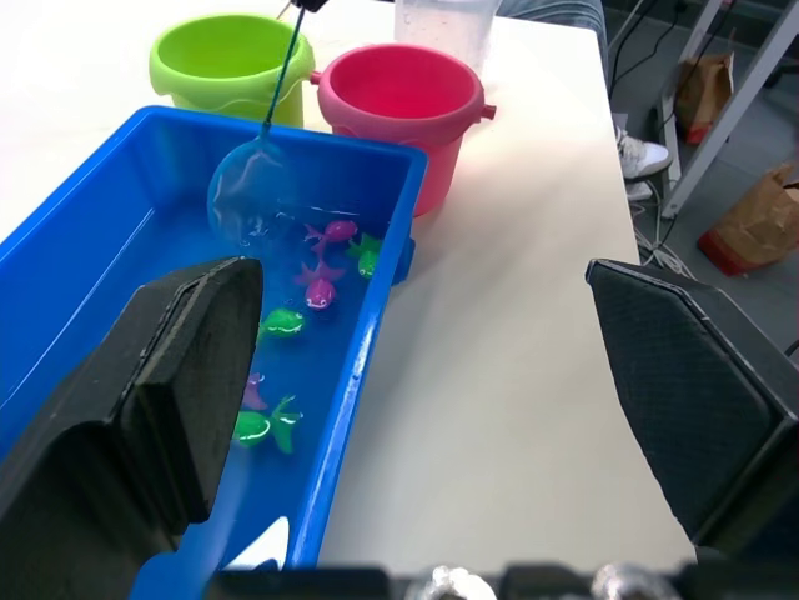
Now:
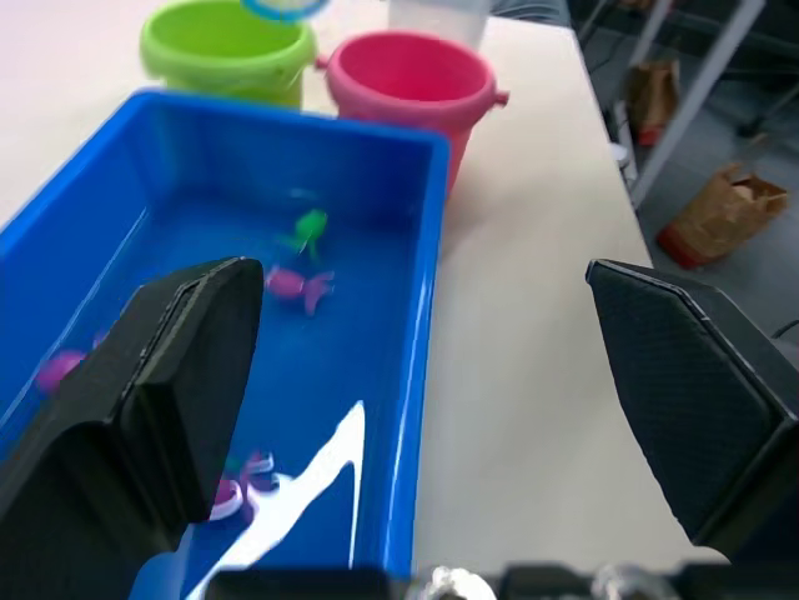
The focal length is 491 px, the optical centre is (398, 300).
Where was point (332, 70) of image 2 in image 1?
[323, 86]
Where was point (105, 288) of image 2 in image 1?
[104, 290]
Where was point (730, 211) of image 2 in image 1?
[779, 216]
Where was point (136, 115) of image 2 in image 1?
[138, 131]
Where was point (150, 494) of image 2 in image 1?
on the gripper
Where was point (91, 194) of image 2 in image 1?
[92, 205]
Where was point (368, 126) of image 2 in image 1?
[351, 141]
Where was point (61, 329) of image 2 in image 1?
[61, 328]
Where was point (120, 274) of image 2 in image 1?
[119, 278]
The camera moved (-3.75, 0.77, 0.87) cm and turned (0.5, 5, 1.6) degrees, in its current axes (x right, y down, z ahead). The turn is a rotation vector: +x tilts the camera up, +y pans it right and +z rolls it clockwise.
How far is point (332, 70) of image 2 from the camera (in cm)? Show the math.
In image 1: (323, 86)
Lens distortion: small
Without the rotation = (323, 86) rotated by (-0.5, -5, -1.6) degrees = (273, 90)
Parallax in x = 273 - 332 = -59 px
Pixels from centre = 273 - 398 = -125 px
Depth = (focal length * move right - pixels from centre * move ahead) / parallax = (491 * (-3.75) - (-125) * 0.87) / (-59) = (-1841.25 - (-108.75)) / (-59) = -1732.5 / (-59) = 29.4 cm
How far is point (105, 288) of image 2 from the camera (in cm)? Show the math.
In image 1: (104, 290)
Lens distortion: small
Without the rotation = (104, 290) rotated by (-0.5, -5, -1.6) degrees = (42, 303)
Parallax in x = 42 - 105 = -63 px
Pixels from centre = 42 - 398 = -356 px
Depth = (focal length * move right - pixels from centre * move ahead) / parallax = (491 * (-3.75) - (-356) * 0.87) / (-63) = (-1841.25 - (-309.72)) / (-63) = -1531.53 / (-63) = 24.3 cm
